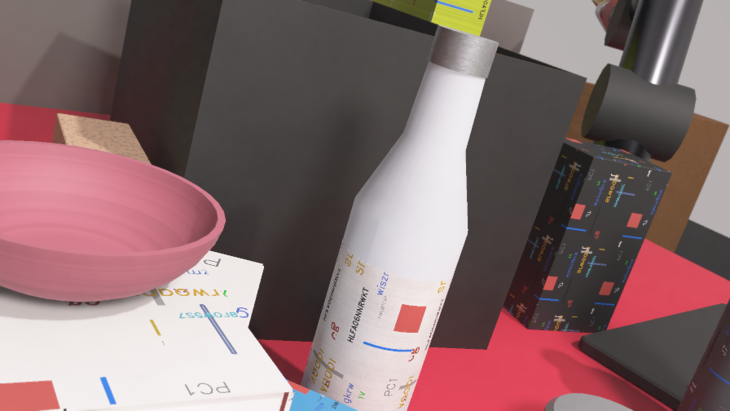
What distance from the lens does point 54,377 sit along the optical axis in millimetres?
217

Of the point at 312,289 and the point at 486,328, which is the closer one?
the point at 312,289

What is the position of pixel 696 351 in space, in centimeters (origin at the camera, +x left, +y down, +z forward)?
(-30.1, 13.3, 66.7)

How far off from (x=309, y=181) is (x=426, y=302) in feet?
0.443

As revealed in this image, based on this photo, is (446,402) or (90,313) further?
(446,402)

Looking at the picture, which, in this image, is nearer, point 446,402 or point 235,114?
point 235,114

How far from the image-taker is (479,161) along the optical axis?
0.506 metres

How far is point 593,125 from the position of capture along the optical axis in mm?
711

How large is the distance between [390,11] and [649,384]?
1.474 feet

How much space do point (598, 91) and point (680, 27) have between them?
0.312 feet

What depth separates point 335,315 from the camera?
1.221ft

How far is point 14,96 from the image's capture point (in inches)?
33.09

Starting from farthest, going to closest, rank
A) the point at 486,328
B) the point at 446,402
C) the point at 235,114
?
the point at 486,328
the point at 446,402
the point at 235,114

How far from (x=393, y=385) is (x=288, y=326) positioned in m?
0.141

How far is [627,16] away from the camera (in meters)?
0.935

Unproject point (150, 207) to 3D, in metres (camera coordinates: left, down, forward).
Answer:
(0.093, 0.001, 0.317)

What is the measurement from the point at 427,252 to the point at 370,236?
0.028 metres

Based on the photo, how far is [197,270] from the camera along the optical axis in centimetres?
31.2

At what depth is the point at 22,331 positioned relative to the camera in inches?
9.24

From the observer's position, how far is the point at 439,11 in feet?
2.388

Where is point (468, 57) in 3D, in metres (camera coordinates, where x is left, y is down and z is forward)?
(-0.048, -0.068, 0.337)

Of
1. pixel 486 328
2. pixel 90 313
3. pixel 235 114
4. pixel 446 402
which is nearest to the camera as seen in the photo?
pixel 90 313

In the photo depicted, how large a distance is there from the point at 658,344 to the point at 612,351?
0.236 ft
